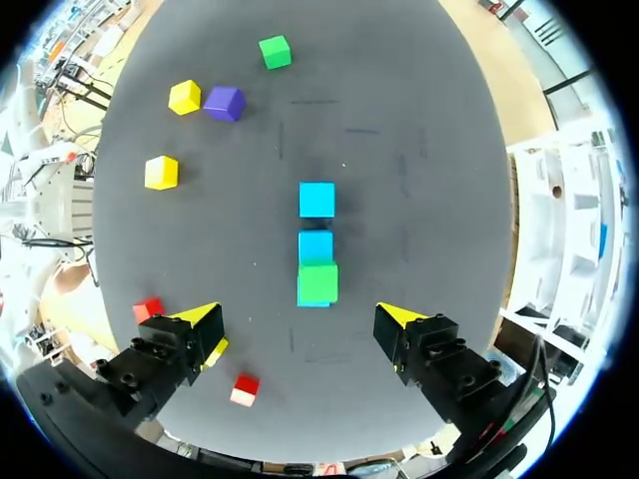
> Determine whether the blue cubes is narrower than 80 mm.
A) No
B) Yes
B)
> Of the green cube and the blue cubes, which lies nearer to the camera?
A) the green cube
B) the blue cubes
A)
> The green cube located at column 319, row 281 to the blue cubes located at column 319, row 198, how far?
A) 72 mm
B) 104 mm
A)
